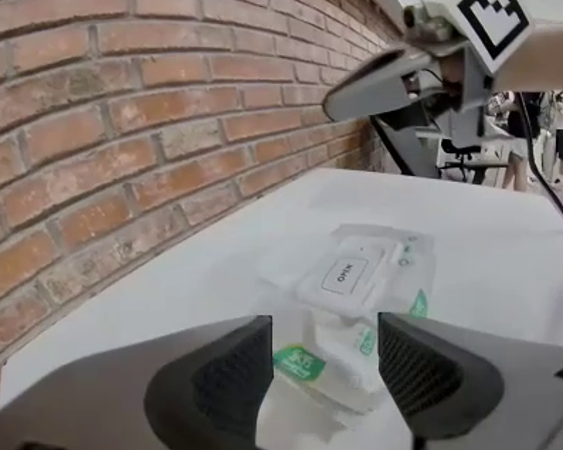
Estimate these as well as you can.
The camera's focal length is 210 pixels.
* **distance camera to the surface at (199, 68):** 0.320 metres.
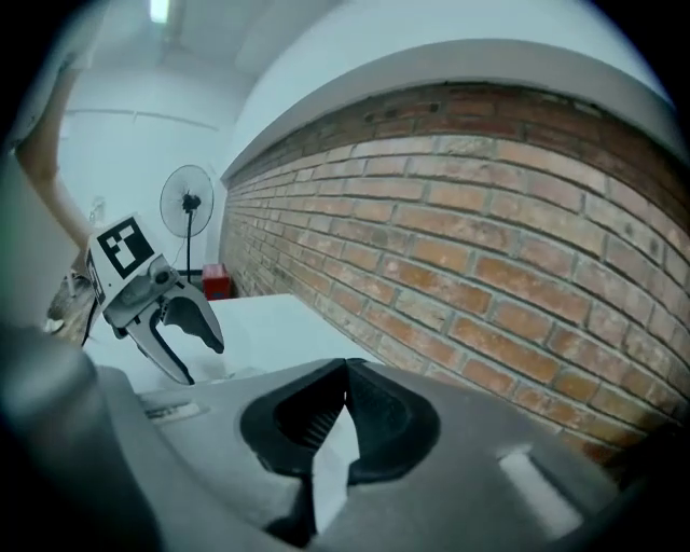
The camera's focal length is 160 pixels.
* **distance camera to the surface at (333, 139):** 0.472 metres.
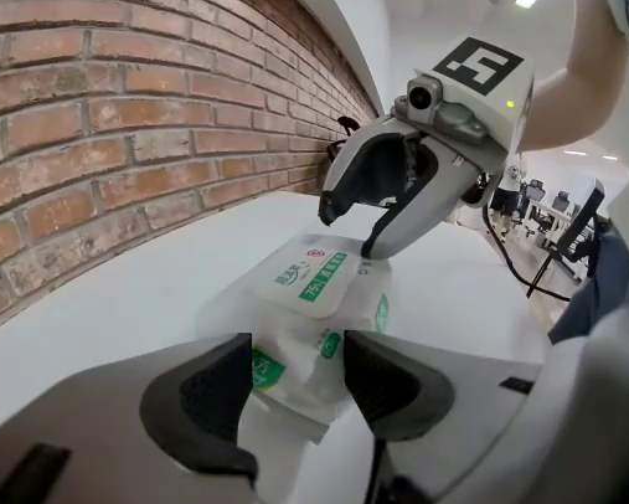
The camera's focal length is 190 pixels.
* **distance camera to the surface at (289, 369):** 0.106 metres.
